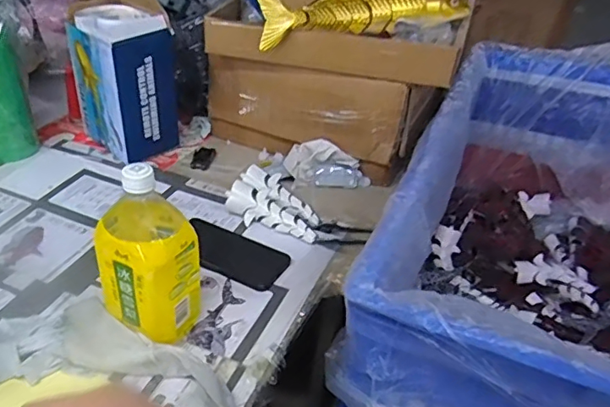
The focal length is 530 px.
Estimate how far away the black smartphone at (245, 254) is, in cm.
71.1
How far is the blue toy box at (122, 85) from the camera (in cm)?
89.5
